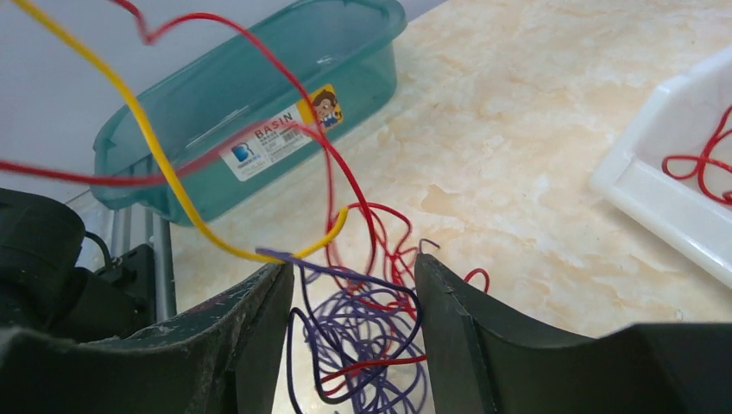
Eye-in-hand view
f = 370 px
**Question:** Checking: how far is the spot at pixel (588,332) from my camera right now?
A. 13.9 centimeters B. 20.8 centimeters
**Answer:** B. 20.8 centimeters

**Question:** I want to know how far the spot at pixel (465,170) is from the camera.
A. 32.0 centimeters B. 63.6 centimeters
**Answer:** A. 32.0 centimeters

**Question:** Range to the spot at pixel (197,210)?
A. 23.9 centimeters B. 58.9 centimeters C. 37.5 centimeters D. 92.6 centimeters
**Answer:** C. 37.5 centimeters

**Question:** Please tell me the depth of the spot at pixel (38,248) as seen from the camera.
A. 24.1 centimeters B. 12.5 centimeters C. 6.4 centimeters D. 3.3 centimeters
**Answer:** A. 24.1 centimeters

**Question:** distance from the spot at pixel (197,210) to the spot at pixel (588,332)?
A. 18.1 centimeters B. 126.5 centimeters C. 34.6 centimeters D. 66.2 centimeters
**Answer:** C. 34.6 centimeters

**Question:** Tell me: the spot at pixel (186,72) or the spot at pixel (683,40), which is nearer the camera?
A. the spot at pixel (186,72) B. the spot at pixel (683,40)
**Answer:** B. the spot at pixel (683,40)

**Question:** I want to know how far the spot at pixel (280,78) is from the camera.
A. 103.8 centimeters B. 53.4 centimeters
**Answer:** B. 53.4 centimeters

